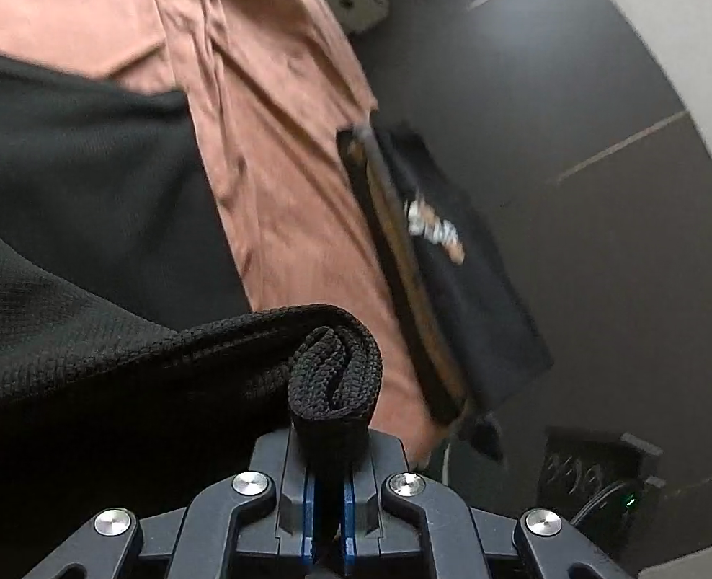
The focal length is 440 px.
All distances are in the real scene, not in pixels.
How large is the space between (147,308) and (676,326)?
133.7cm

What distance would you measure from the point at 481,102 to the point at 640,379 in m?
0.985

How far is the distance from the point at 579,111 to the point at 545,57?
21.2cm

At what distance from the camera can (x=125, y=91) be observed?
0.258 meters

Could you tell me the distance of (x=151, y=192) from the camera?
253 millimetres

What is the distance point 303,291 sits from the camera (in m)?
0.367

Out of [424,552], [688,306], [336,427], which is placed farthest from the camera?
[688,306]

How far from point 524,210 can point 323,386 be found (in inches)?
50.65

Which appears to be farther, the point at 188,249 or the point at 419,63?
the point at 419,63

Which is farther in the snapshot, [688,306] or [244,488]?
[688,306]

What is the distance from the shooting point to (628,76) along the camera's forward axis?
3.469ft

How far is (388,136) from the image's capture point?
48.5 cm

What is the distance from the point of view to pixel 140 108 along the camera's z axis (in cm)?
26.5

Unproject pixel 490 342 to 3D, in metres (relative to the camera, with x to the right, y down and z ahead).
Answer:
(0.146, 0.057, 0.461)

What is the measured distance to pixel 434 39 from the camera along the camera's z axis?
1.339m

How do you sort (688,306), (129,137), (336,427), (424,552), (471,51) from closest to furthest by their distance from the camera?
(424,552) < (336,427) < (129,137) < (688,306) < (471,51)

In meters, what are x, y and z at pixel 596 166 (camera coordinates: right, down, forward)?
(0.717, -0.356, 1.135)

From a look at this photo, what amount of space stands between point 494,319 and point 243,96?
0.363m

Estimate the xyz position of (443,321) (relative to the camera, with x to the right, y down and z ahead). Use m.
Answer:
(0.087, 0.032, 0.433)

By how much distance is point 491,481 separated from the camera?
124.2 cm

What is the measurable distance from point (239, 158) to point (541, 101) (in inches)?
46.49

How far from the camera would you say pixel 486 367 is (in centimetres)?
43.2
